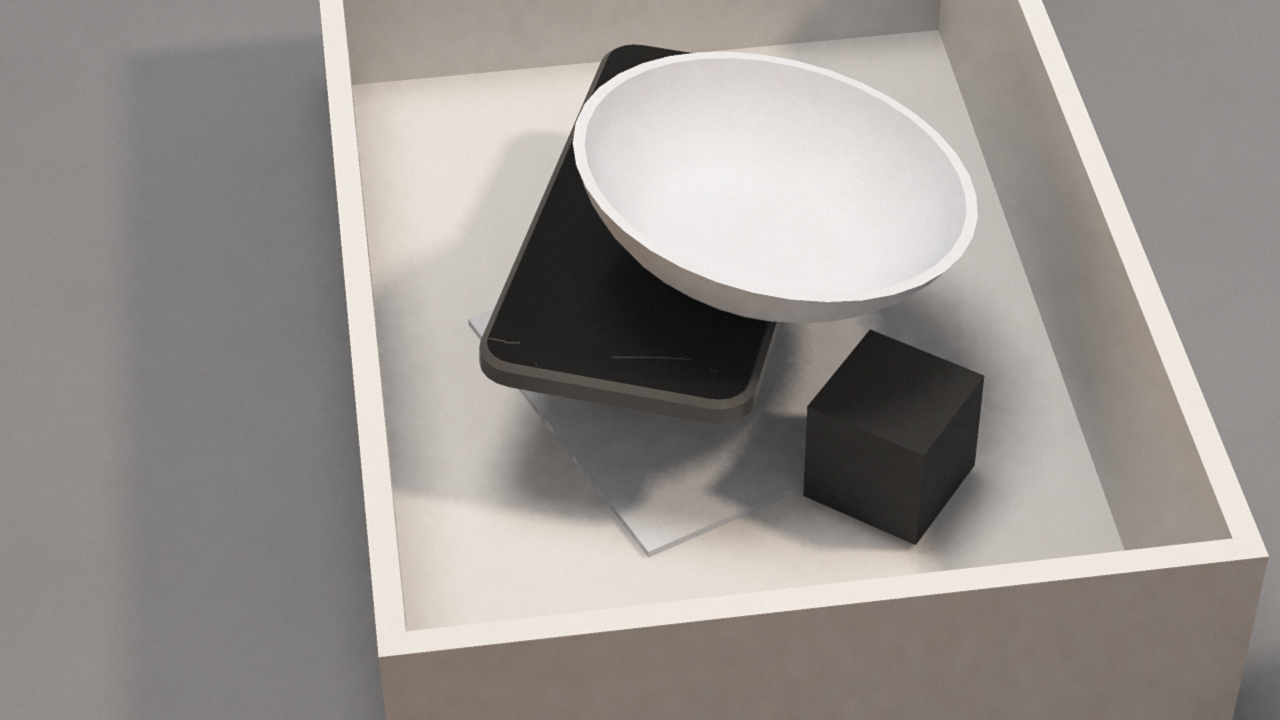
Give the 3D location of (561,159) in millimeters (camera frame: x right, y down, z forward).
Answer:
(-22, -56, 761)

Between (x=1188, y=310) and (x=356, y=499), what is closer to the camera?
(x=356, y=499)

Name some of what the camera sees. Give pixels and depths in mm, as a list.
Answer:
- cube (892,436): 690 mm

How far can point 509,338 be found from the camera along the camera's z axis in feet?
2.303

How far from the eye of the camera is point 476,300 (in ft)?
2.562

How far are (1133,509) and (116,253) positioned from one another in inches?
12.10

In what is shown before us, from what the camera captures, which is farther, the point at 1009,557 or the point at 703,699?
the point at 1009,557

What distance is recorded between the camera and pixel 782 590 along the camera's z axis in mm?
606

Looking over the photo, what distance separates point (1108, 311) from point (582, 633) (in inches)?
7.23

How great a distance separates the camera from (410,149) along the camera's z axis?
830 millimetres

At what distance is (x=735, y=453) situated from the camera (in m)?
0.733

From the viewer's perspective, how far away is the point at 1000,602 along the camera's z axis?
610mm

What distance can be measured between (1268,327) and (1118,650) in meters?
0.179

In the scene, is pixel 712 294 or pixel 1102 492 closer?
pixel 712 294

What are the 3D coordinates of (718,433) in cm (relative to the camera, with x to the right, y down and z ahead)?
(2.1, 2.0, 73.8)

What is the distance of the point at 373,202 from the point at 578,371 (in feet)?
0.473

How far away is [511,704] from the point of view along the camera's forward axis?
0.611 meters

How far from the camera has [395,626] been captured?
23.59 inches
